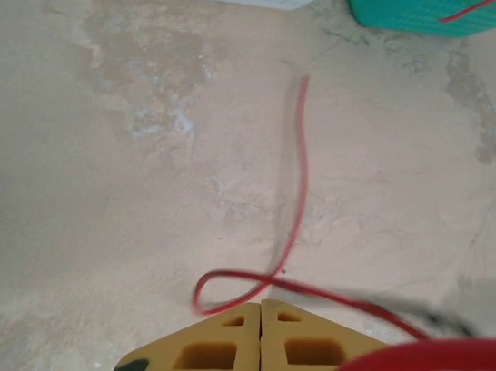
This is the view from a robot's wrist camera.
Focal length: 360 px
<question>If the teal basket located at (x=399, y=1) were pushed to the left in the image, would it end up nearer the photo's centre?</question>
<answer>yes</answer>
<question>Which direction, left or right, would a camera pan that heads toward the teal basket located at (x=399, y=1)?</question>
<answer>right</answer>
